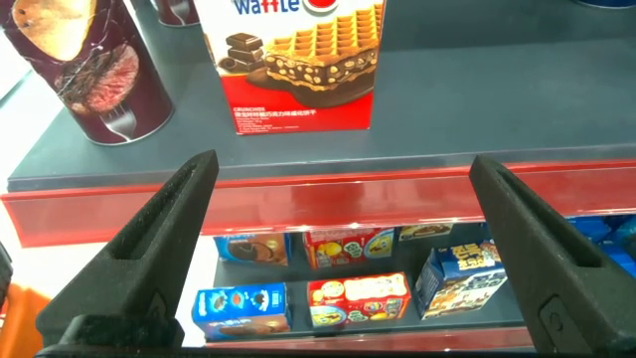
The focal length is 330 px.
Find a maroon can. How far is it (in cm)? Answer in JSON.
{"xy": [74, 36], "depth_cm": 17.8}
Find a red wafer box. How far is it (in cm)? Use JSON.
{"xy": [350, 299], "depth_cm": 46.2}
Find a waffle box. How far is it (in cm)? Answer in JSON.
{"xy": [294, 48], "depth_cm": 18.7}
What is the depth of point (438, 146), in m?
0.22
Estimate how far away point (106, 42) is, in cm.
19.0
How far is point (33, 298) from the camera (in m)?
0.31
